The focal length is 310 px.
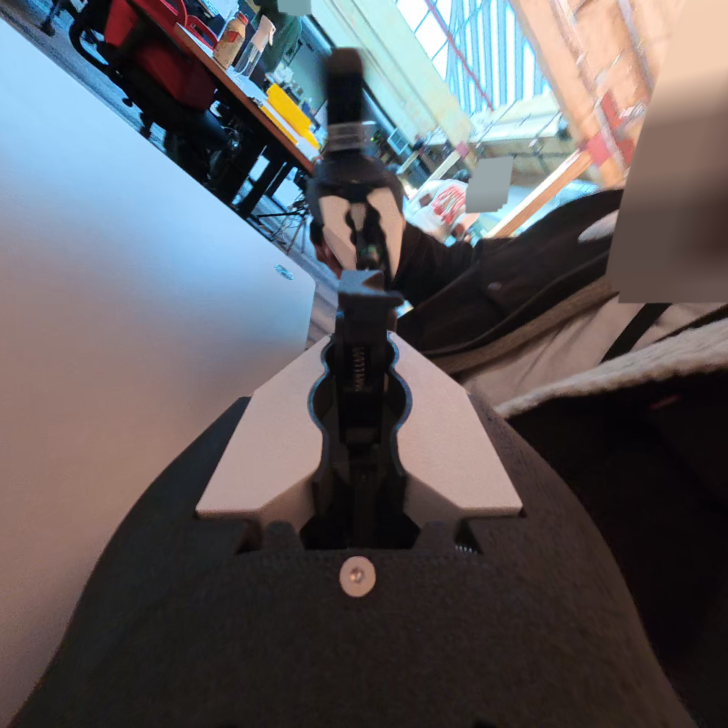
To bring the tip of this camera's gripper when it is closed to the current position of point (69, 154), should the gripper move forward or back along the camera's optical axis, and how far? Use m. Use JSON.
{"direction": "forward", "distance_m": 0.156}

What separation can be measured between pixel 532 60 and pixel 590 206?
19.185ft

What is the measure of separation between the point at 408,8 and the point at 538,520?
733.7 cm

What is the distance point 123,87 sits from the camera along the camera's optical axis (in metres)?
1.357

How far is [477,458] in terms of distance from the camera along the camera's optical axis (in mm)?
75

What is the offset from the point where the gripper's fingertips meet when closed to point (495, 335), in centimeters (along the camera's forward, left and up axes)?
(19.3, -14.9, 1.8)

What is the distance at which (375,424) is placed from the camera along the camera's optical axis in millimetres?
128

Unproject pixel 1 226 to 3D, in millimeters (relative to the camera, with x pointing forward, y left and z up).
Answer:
(208, 247, 94)

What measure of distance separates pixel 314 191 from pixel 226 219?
10.03 inches

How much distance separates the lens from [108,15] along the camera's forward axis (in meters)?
1.250

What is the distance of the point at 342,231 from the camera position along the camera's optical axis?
0.883 feet

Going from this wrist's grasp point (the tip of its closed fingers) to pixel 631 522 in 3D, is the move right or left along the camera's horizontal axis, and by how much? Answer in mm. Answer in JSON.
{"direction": "right", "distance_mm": 165}

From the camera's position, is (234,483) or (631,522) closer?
(234,483)

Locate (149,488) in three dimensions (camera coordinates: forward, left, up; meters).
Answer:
(0.067, 0.047, -0.027)

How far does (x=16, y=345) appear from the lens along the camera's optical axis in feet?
0.556

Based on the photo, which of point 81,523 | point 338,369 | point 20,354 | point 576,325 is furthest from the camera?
point 576,325

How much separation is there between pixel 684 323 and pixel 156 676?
0.356 metres

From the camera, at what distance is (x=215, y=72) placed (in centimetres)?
113.8

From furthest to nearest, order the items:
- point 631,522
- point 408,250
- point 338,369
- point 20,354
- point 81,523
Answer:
1. point 408,250
2. point 631,522
3. point 20,354
4. point 81,523
5. point 338,369

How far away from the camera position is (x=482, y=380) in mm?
359

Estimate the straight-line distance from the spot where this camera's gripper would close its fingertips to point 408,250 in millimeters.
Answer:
312

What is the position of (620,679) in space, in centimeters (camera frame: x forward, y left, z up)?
(4.0, -3.4, -4.1)

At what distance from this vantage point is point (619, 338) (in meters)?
0.279

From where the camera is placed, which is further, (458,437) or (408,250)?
(408,250)

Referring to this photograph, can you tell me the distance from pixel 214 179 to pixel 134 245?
7.930 feet

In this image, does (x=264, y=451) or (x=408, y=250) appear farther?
(x=408, y=250)

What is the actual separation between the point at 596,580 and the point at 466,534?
0.85 inches
